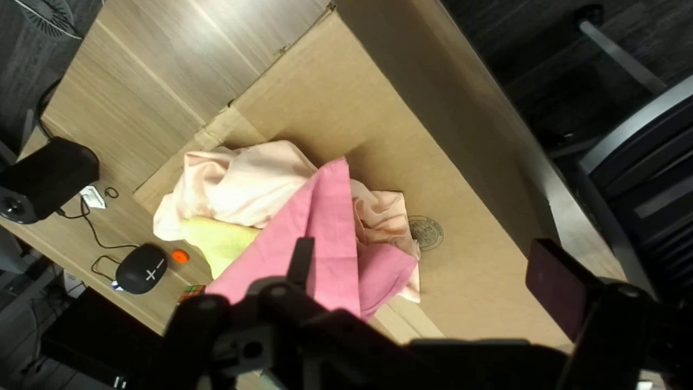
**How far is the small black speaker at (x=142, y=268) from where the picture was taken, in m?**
approx. 0.948 m

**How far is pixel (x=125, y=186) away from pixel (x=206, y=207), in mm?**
approx. 610 mm

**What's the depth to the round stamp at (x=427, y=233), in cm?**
approx. 42.7 cm

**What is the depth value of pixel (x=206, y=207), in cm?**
approx. 40.8 cm

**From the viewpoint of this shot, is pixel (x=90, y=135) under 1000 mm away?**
yes

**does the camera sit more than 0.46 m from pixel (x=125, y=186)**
yes

